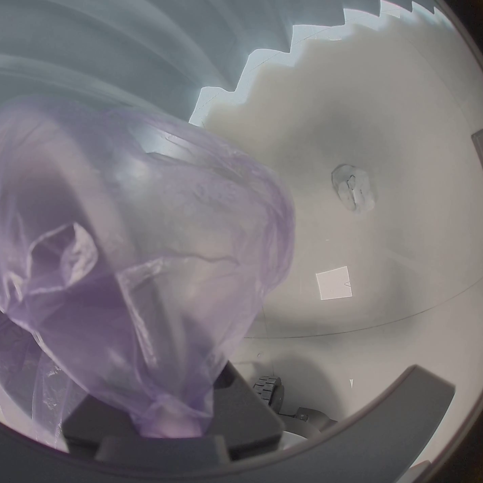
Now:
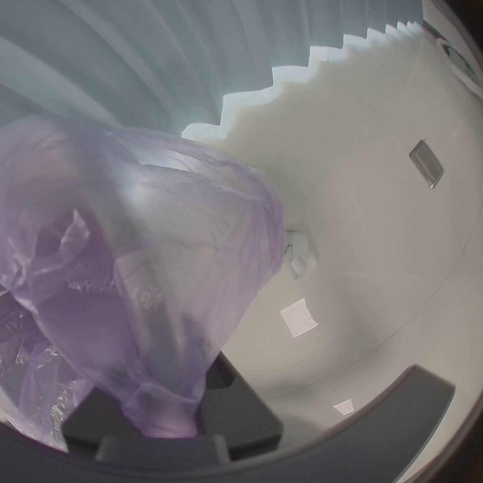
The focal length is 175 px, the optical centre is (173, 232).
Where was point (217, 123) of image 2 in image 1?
[284, 50]
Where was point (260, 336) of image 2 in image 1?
[305, 269]
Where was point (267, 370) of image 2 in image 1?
[304, 306]
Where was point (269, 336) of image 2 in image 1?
[314, 271]
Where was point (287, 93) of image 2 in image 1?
[356, 34]
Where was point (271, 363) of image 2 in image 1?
[310, 300]
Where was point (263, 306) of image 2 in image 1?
[314, 238]
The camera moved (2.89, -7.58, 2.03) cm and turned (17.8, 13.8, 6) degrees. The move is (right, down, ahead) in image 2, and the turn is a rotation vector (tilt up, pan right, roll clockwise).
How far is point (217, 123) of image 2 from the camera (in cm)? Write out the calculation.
Same point in image 1: (284, 50)
Lens distortion: too large to triangulate
Depth ≈ 46.5 cm
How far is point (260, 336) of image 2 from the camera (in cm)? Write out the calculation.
Same point in image 1: (305, 269)
Lens distortion: too large to triangulate
Depth ≈ 35.6 cm
